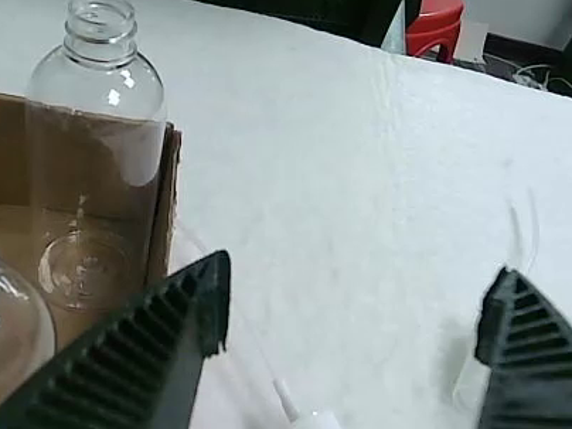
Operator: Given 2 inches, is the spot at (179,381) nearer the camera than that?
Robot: No
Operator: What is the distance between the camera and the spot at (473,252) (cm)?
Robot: ~30.4 centimeters
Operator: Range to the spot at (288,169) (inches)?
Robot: ~12.5 inches
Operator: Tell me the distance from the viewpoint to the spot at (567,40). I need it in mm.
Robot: ~1881 millimeters
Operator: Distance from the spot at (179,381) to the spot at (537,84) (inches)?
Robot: ~74.7 inches
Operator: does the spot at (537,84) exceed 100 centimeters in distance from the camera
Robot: Yes
